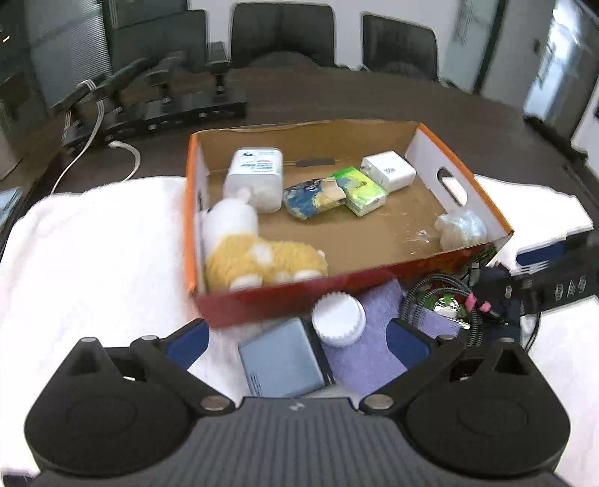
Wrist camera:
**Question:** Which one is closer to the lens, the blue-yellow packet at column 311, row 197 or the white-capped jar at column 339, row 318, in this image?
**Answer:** the white-capped jar

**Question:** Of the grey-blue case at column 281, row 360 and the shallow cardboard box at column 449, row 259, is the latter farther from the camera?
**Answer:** yep

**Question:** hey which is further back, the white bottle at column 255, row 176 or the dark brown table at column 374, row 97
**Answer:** the dark brown table

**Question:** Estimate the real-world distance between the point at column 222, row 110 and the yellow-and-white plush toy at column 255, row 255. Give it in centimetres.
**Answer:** 36.6 centimeters

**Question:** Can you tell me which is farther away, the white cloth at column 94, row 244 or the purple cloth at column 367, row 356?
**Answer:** the white cloth

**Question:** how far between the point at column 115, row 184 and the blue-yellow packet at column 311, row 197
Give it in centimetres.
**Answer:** 27.6 centimeters

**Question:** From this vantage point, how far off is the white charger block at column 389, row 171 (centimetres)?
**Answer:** 34.1 centimeters

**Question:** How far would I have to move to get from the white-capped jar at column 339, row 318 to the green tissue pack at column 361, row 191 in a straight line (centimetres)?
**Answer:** 17.8 centimeters

